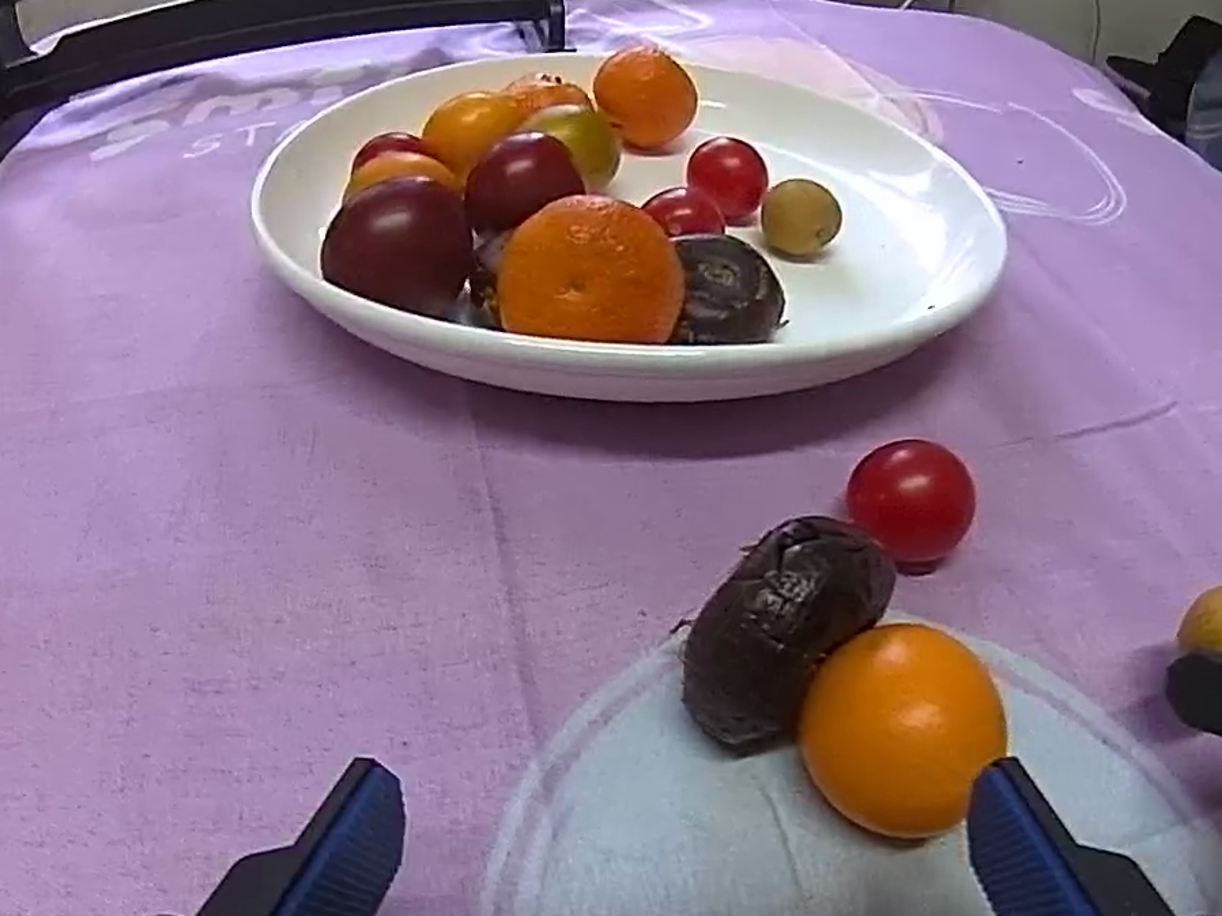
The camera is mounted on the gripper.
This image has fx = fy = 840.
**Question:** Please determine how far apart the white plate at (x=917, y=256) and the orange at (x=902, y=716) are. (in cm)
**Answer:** 19.9 centimetres

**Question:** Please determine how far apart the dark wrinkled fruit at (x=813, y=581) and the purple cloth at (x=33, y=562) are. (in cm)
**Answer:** 18.6 centimetres

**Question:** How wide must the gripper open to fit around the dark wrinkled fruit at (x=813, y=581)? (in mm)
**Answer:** 22 millimetres

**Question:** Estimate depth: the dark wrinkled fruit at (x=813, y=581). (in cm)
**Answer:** 14.2 centimetres

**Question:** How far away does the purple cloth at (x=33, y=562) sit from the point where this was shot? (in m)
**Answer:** 0.163 metres

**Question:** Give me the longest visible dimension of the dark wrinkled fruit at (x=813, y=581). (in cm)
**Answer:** 4.6 centimetres

